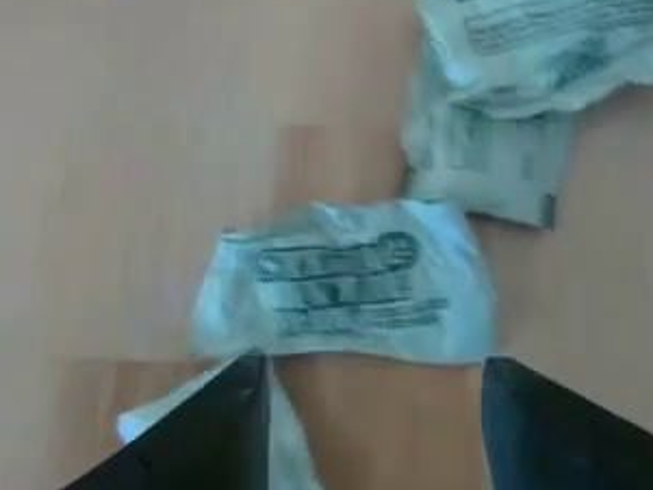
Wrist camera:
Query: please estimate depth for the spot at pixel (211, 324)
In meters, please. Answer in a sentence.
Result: The z-distance from the camera to the spot at pixel (211, 324) is 0.133 m.
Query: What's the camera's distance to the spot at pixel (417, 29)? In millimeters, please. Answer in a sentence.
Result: The spot at pixel (417, 29) appears at a camera distance of 141 mm.
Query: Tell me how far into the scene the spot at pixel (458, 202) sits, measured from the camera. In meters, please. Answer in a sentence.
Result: In this image, the depth of the spot at pixel (458, 202) is roughly 0.132 m.
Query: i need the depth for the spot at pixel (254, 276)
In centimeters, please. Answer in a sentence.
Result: The spot at pixel (254, 276) appears at a camera distance of 13.0 cm.
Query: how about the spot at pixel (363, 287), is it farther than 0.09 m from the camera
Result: yes
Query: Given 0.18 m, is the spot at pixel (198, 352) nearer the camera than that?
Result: yes
